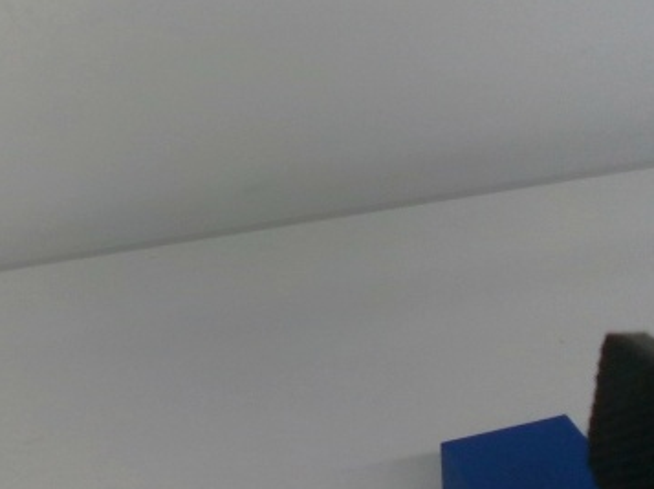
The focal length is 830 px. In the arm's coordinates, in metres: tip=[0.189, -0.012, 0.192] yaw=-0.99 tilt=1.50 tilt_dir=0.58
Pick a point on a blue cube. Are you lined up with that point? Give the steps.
Blue cube: at (523, 478)
Where the gripper would land if lowered vertically: below the picture
Error right in the picture ≈ 0.079 m
Error up in the picture ≈ 0.115 m
Picture right, in the arm's axes = (cos(yaw), sin(yaw)) = (cos(-0.99), sin(-0.99)) = (0.549, -0.836)
Picture up, in the arm's axes = (-sin(yaw), cos(yaw)) = (0.836, 0.549)
Move = error right × picture right + error up × picture up = 0.079 × (0.549, -0.836) + 0.115 × (0.836, 0.549) = (0.140, -0.003) m
New position = tip + move = (0.189, -0.012) + (0.140, -0.003) = (0.329, -0.015) m
Distance to move = √(0.140² + (-0.003)²) = 0.140 m
Lined up (within 0.02 m)? 0.140 ≥ 0.02, so no
